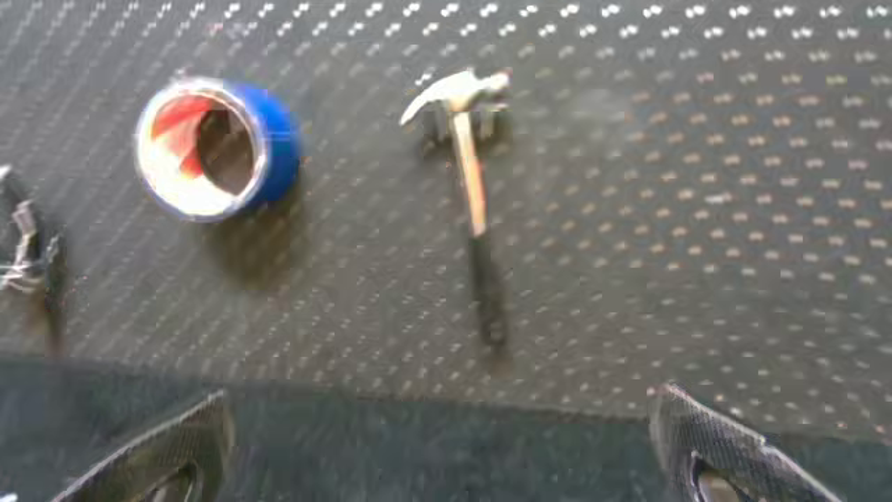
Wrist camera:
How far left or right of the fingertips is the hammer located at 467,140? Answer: 0.012 metres right
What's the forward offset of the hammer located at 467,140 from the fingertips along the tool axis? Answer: roughly 0.242 metres
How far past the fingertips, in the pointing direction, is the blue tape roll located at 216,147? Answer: roughly 0.268 metres
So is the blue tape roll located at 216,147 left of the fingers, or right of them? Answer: left
